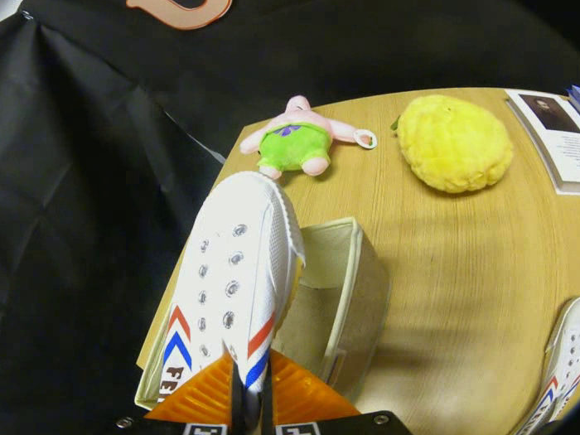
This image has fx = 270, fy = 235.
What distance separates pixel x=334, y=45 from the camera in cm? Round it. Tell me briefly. 59cm from the camera.
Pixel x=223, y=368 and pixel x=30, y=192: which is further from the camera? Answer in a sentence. Pixel x=30, y=192 is more distant.
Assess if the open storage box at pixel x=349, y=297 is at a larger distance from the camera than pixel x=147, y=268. no
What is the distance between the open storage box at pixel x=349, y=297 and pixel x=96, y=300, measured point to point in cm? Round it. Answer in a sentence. It's about 88cm.
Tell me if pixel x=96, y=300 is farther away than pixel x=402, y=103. yes
